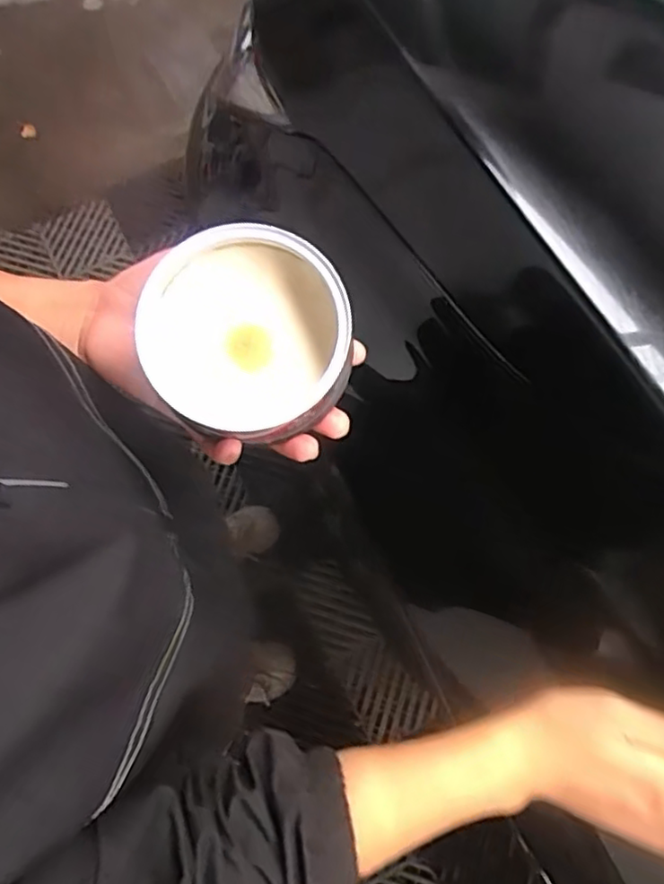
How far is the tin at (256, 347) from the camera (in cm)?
36.3
